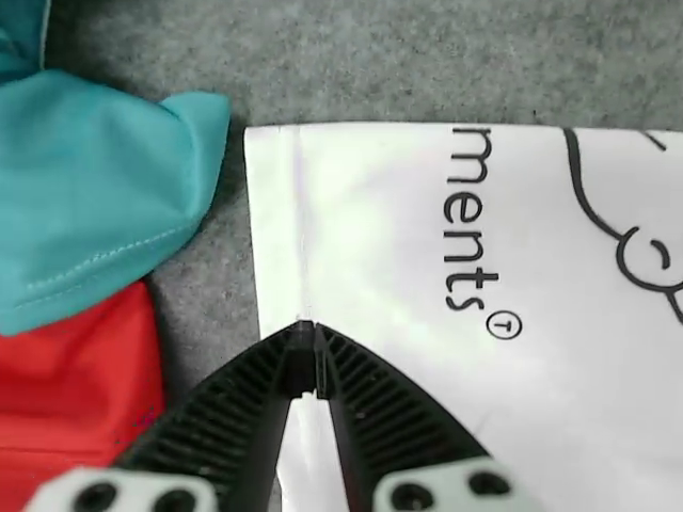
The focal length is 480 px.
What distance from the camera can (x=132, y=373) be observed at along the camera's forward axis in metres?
0.160

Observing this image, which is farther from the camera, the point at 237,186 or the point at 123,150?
the point at 237,186

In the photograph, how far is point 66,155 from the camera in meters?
0.146

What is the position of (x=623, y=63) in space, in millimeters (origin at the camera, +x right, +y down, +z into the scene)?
(98, -63, 163)

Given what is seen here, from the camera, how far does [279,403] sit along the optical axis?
0.105 metres

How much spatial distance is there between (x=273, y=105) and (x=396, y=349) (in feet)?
0.313

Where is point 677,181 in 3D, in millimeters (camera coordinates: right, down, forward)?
(119, -24, 166)

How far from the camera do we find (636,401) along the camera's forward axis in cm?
16.8

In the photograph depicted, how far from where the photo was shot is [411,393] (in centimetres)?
9.7

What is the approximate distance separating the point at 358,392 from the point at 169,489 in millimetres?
40

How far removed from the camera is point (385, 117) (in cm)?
16.8

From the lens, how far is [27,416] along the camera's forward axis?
16.0cm

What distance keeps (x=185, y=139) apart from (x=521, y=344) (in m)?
0.132

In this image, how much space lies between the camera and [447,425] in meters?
0.089

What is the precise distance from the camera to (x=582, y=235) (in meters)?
0.168

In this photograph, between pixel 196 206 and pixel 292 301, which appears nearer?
pixel 196 206

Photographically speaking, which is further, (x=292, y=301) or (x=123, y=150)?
(x=292, y=301)

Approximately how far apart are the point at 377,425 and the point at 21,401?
0.136m

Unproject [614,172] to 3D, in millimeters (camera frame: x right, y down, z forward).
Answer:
(97, -27, 167)

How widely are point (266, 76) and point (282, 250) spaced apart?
60mm
